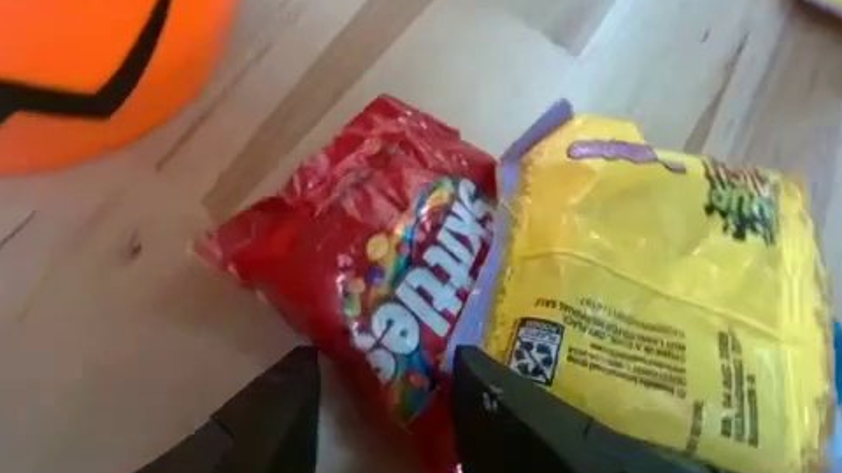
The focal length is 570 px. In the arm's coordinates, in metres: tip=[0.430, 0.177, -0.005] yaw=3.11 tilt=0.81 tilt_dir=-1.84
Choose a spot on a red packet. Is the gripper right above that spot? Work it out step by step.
Red packet: at (378, 274)
Spot straight below the gripper: (391, 377)
Gap right in the image ≈ -0.005 m
Gap up in the image ≈ 0.017 m
Image right, in the arm's axes = (cos(yaw), sin(yaw)) = (cos(3.11), sin(3.11)) = (-1.000, 0.032)
Image up, in the arm's axes = (-sin(yaw), cos(yaw)) = (-0.032, -1.000)
Move = gap right × image right + gap up × image up = -0.005 × (-1.000, 0.032) + 0.017 × (-0.032, -1.000) = (0.004, -0.017) m
New position = tip + move = (0.430, 0.177) + (0.004, -0.017) = (0.434, 0.160) m
Distance to move = √(0.004² + (-0.017)²) = 0.017 m
Lined up (within 0.02 m)? 0.017 < 0.02, so yes
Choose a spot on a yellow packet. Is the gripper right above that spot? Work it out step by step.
Yellow packet: at (660, 291)
Spot straight below the gripper: (391, 377)
Gap right in the image ≈ 0.053 m
Gap up in the image ≈ 0.017 m
Image right, in the arm's axes = (cos(yaw), sin(yaw)) = (cos(3.11), sin(3.11)) = (-1.000, 0.032)
Image up, in the arm's axes = (-sin(yaw), cos(yaw)) = (-0.032, -1.000)
Move = gap right × image right + gap up × image up = 0.053 × (-1.000, 0.032) + 0.017 × (-0.032, -1.000) = (-0.054, -0.015) m
New position = tip + move = (0.430, 0.177) + (-0.054, -0.015) = (0.376, 0.162) m
Distance to move = √((-0.054)² + (-0.015)²) = 0.056 m
Lined up (within 0.02 m)? 0.056 ≥ 0.02, so no
